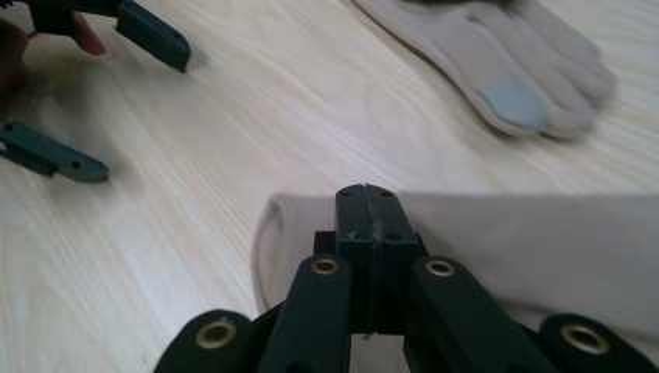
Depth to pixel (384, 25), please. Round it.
20 centimetres.
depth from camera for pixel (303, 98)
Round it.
18 centimetres.
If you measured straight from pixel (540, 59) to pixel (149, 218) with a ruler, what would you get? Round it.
21 centimetres.
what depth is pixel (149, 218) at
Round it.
16 centimetres.
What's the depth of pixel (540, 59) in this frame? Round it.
17 centimetres.
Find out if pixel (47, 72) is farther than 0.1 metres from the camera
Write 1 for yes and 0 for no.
1
